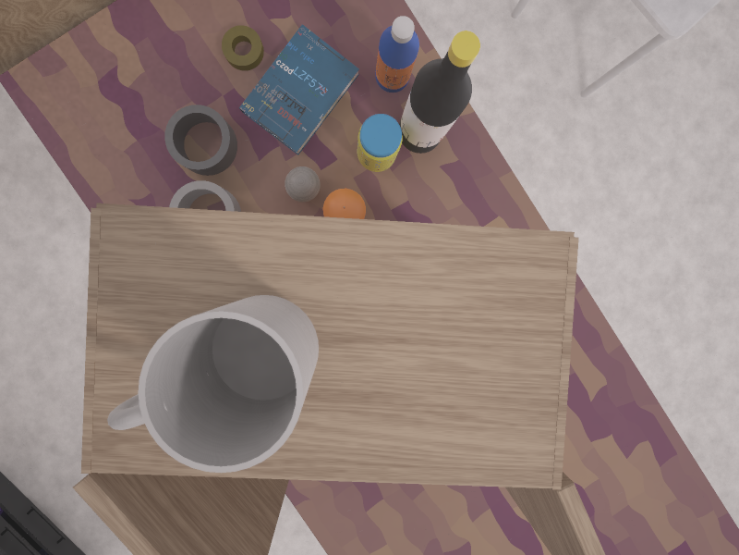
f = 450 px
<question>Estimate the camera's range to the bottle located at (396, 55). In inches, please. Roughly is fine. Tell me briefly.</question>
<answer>Depth: 25 in.</answer>
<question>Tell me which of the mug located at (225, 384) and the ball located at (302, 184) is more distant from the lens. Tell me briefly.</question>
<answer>I'd go with the ball.</answer>
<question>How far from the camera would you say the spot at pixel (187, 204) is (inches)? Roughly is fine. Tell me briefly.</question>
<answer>29 in, roughly.</answer>
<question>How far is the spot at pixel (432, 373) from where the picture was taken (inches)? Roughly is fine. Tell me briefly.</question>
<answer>About 12 in from the camera.</answer>
